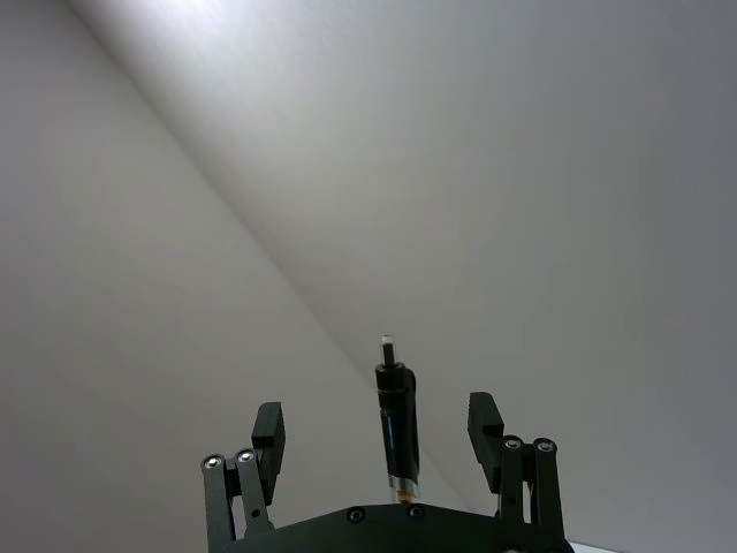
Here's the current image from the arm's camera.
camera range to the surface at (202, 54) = 69 cm.
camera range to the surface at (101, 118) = 91 cm.
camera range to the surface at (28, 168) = 83 cm.
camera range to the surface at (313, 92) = 55 cm.
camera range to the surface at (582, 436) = 50 cm.
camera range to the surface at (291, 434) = 86 cm.
